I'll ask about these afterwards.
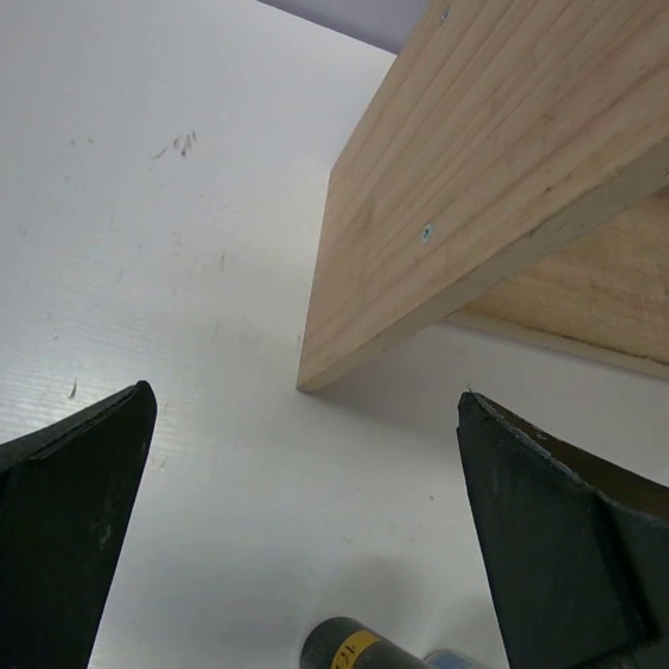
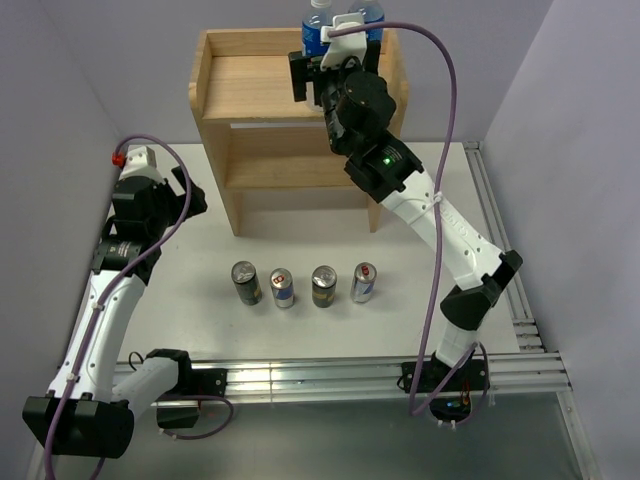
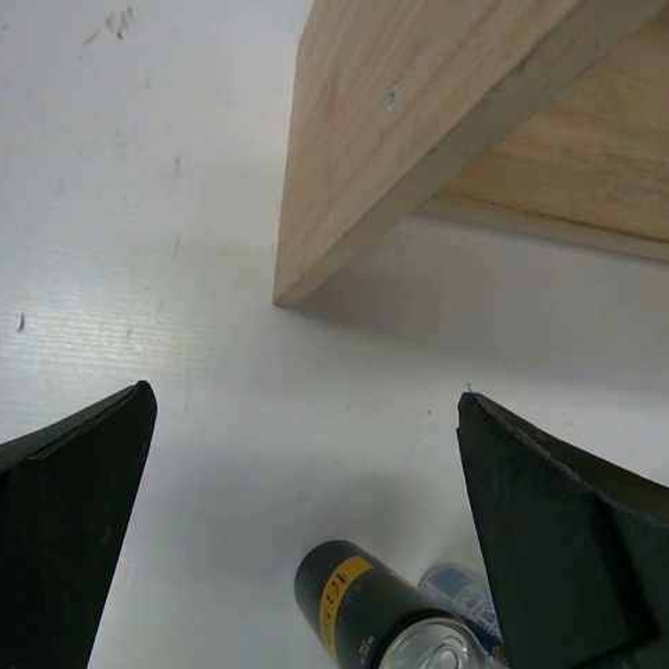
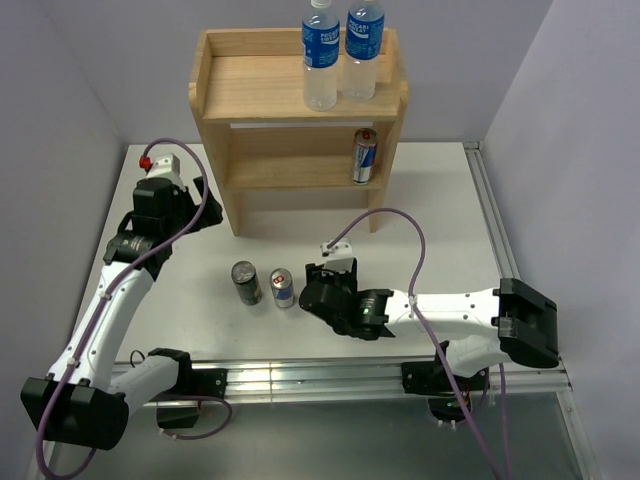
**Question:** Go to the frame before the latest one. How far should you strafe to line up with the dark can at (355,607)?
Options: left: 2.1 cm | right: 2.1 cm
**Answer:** right: 2.1 cm

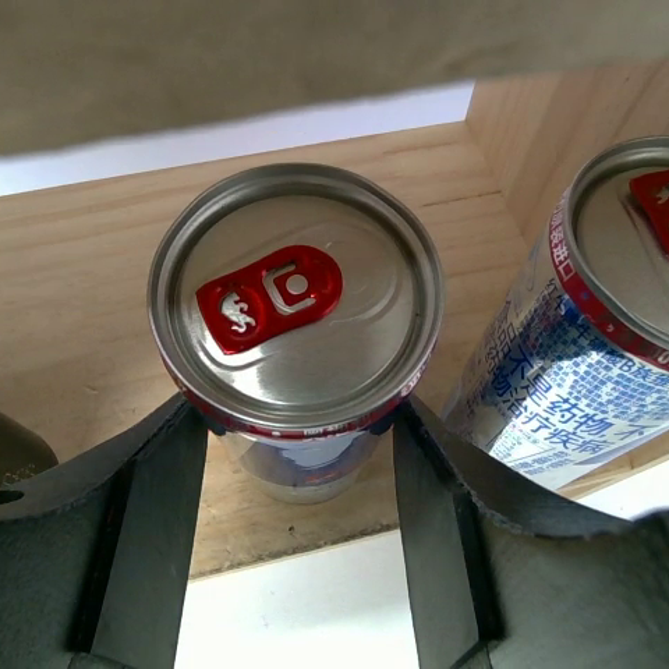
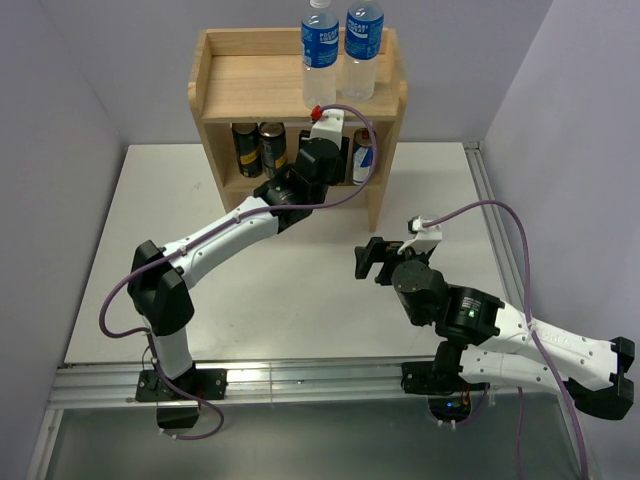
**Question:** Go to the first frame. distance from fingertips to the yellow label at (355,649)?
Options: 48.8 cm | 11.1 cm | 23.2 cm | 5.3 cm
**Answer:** 23.2 cm

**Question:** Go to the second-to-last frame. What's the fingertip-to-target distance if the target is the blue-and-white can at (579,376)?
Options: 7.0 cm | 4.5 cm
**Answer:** 7.0 cm

